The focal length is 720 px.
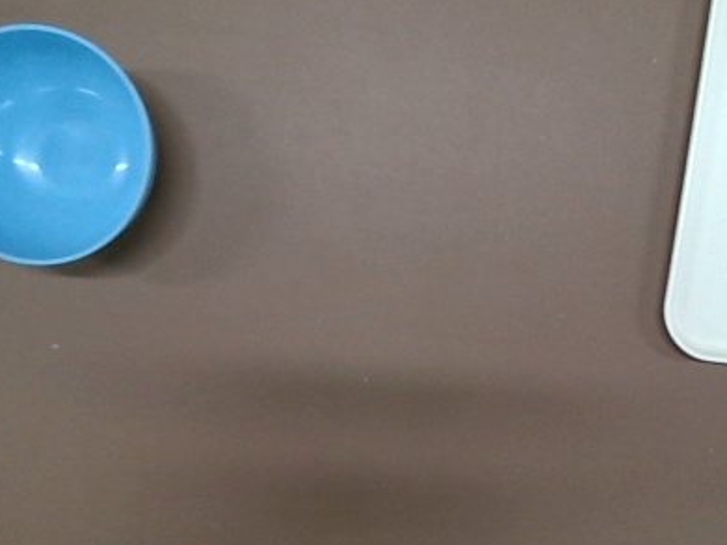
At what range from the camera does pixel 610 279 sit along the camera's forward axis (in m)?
0.460

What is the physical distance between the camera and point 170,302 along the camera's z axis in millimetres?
476

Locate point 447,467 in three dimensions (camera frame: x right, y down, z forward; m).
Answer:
(0.056, 0.131, 0.472)

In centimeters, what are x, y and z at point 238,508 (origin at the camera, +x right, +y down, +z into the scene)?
(-8.4, 16.0, 48.0)

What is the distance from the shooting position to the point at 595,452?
46.6 centimetres

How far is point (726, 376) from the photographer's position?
459 millimetres

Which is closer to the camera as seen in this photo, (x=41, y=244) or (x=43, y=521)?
(x=41, y=244)

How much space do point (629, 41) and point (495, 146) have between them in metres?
0.105

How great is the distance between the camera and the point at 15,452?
48.7 centimetres

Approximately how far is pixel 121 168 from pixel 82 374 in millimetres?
139

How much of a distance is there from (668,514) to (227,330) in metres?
0.319

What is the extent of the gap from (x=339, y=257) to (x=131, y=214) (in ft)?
0.423

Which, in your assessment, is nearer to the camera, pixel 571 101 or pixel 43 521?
pixel 571 101

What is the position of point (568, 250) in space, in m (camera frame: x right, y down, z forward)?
(0.132, -0.014, 0.461)

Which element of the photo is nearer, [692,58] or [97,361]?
[692,58]

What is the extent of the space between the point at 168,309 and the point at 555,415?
264 millimetres

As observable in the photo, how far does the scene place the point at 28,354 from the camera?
0.483 metres

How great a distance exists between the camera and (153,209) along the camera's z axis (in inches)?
18.69

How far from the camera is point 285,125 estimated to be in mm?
467

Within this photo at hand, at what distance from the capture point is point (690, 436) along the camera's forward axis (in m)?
0.462

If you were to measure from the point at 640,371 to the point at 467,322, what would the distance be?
0.118 m
